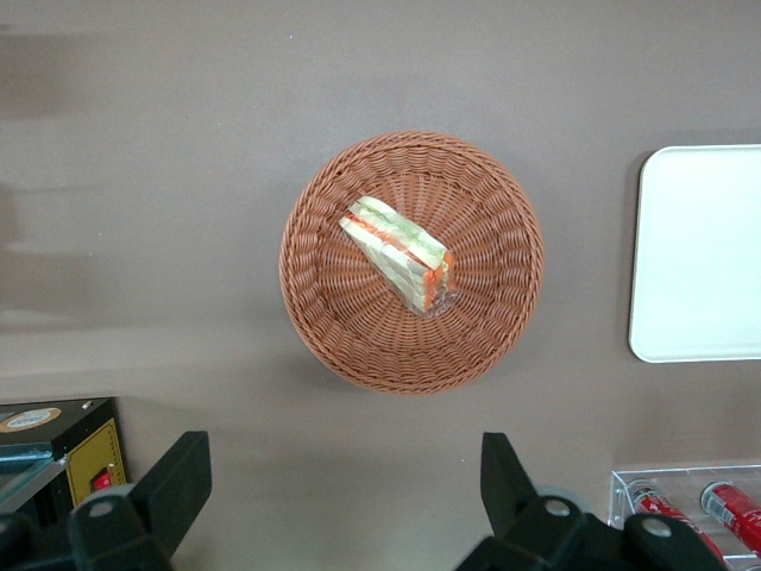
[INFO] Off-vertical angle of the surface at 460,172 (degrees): 32°
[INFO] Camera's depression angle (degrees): 80°
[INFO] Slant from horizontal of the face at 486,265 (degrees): 6°
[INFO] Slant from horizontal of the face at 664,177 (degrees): 1°
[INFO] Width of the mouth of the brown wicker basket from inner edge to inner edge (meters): 0.274 metres
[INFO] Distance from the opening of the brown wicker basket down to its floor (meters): 0.046 metres
